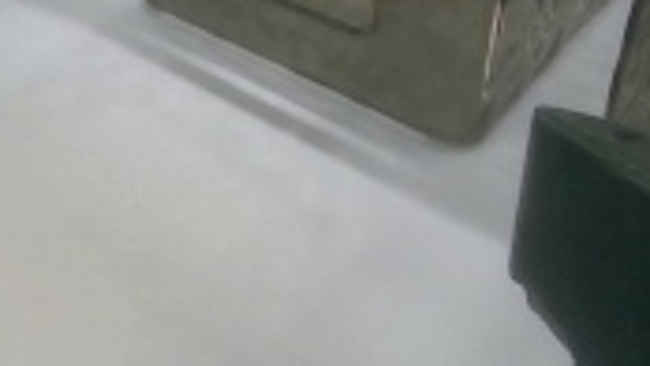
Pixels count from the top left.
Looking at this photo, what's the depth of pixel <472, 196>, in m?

Maybe 0.255 m.

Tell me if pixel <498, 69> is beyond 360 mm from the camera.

Nope.

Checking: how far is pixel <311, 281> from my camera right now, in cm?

23.3 cm from the camera.

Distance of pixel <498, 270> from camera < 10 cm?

Nope.

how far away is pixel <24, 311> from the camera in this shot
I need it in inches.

Pixel <24, 311> sits about 8.8 in away.

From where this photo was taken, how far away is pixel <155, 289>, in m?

0.230 m from the camera.

